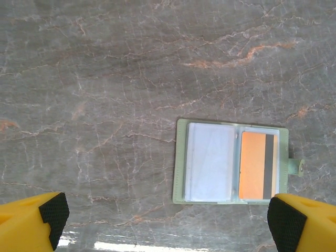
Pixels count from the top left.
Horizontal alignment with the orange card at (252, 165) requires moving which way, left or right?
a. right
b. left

a.

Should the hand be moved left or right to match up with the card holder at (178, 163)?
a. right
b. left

a.

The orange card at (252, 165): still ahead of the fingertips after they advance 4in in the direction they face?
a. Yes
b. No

a.

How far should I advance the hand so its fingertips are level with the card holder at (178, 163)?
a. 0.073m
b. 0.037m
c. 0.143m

c.

